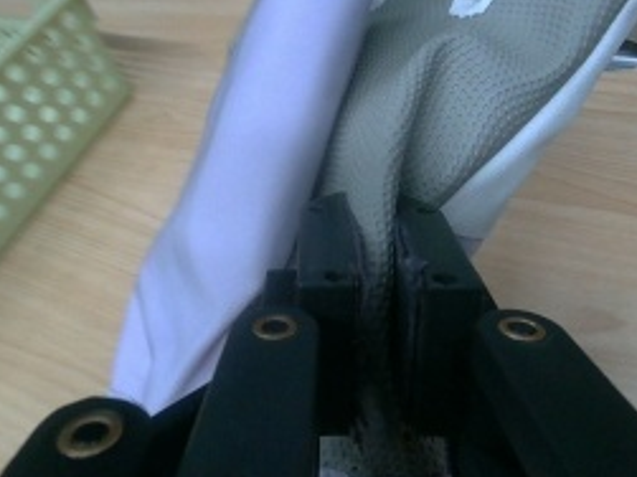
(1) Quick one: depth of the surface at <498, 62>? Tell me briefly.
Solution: Approximately 9.5 centimetres.
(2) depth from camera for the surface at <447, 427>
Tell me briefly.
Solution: Looks like 8.0 centimetres.
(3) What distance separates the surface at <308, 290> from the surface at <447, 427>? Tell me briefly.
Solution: 2.9 centimetres
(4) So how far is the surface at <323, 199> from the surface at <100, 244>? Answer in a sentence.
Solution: I get 23.1 centimetres.
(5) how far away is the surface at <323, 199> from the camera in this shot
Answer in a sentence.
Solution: That's 9.5 centimetres.
